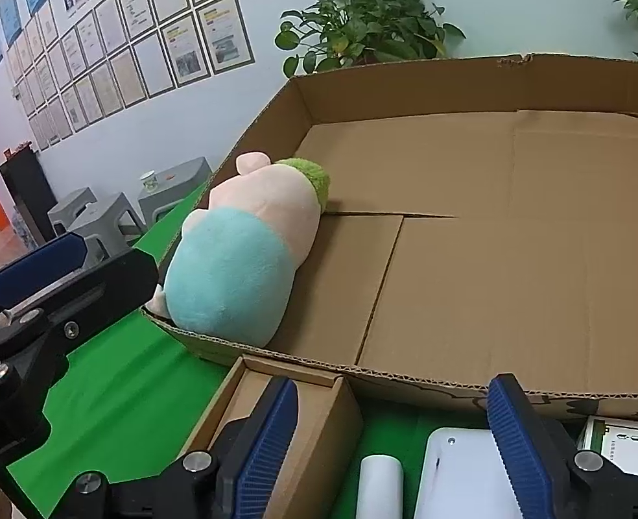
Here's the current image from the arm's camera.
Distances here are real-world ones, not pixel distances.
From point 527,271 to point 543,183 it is 9.9 centimeters.
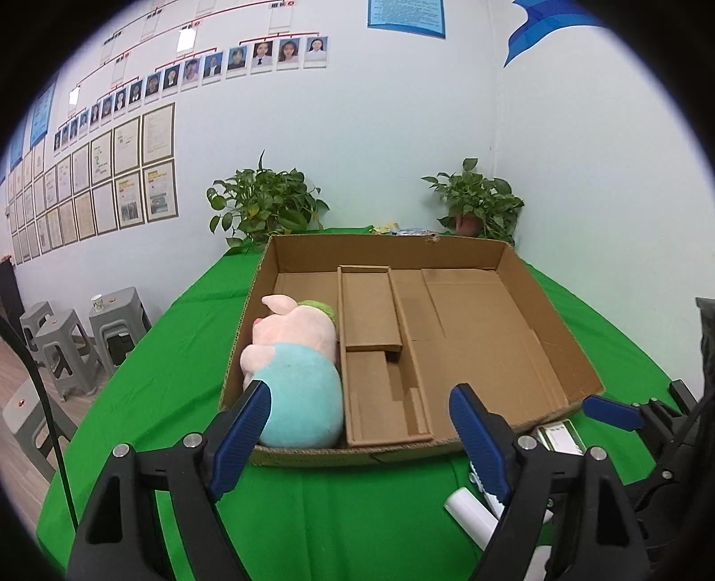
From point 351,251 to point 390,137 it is 92.2 centimeters.
